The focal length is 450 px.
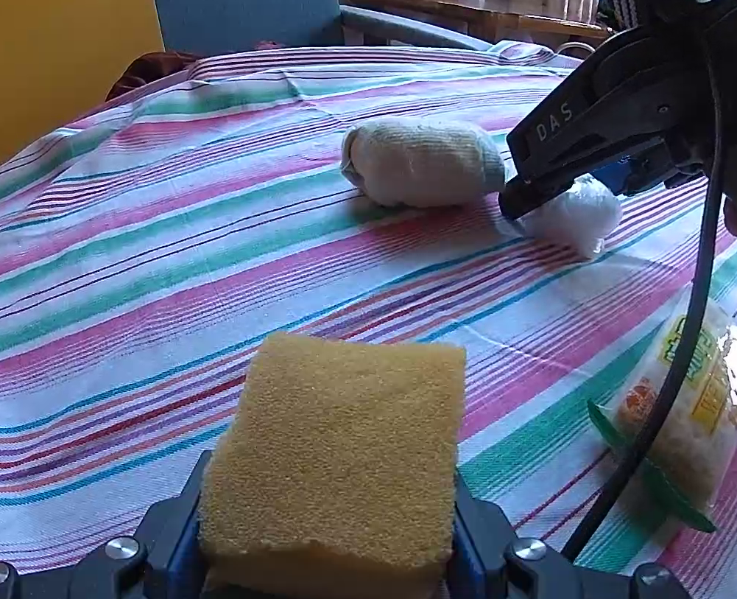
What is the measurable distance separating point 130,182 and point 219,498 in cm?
23.5

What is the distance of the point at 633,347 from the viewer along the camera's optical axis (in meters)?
0.17

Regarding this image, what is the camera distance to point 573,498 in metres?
0.12

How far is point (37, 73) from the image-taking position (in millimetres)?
580

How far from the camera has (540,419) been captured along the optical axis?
5.53 inches

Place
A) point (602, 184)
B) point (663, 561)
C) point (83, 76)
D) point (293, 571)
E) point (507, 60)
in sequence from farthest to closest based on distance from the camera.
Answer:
1. point (83, 76)
2. point (507, 60)
3. point (602, 184)
4. point (663, 561)
5. point (293, 571)

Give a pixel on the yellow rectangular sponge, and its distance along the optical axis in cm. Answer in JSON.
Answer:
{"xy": [340, 460], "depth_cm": 8.9}

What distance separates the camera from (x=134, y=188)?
0.24 m

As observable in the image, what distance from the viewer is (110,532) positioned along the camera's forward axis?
3.96 inches

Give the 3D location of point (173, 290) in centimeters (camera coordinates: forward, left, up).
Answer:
(17.8, 8.2, 0.5)

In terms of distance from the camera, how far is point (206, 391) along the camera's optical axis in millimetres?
142

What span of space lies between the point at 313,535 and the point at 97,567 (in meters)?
0.04

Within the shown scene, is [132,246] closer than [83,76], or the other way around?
[132,246]

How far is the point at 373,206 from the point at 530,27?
88.6cm

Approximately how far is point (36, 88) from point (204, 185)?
689 millimetres

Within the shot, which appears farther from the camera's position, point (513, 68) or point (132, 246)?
point (513, 68)

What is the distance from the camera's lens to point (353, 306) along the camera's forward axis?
176 millimetres

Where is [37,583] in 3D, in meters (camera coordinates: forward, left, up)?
(0.052, 0.059, -0.050)
